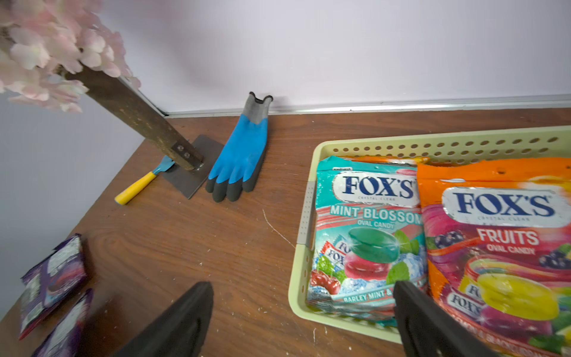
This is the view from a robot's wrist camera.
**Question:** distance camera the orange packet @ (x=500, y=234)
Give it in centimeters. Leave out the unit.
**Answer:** 18.2

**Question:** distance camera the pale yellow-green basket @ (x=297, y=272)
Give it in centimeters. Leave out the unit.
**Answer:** 22.2

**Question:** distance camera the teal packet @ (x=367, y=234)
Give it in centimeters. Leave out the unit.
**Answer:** 21.5

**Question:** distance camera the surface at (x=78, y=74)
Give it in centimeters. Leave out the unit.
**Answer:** 29.3

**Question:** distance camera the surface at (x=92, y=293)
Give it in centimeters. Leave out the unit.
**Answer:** 40.4

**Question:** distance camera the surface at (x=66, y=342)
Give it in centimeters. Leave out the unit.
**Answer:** 34.4

